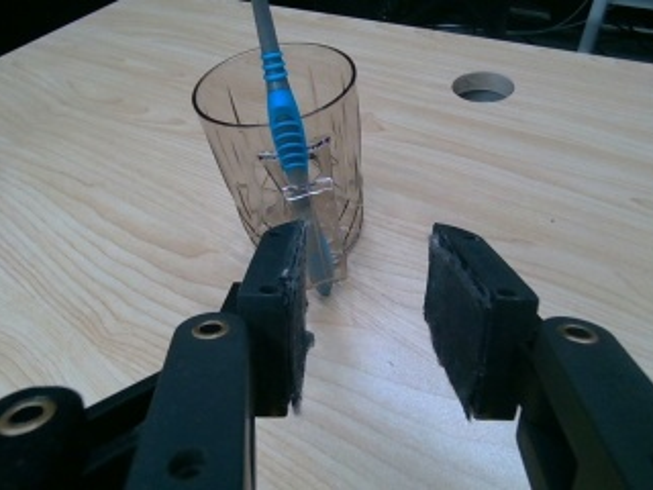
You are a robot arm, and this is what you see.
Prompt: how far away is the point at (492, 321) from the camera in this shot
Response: roughly 2.9 in

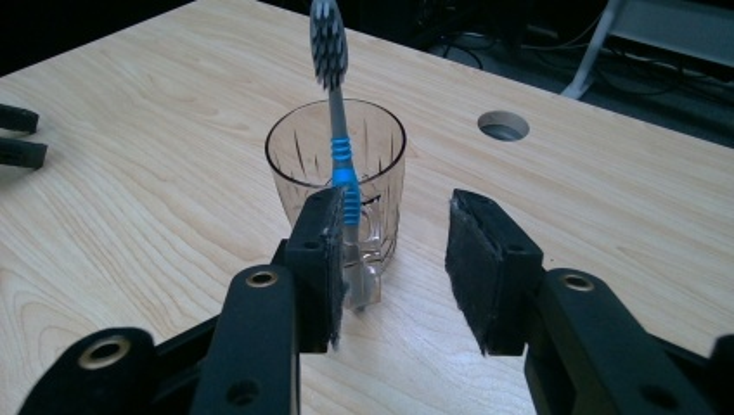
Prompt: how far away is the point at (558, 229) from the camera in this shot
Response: roughly 11.3 in

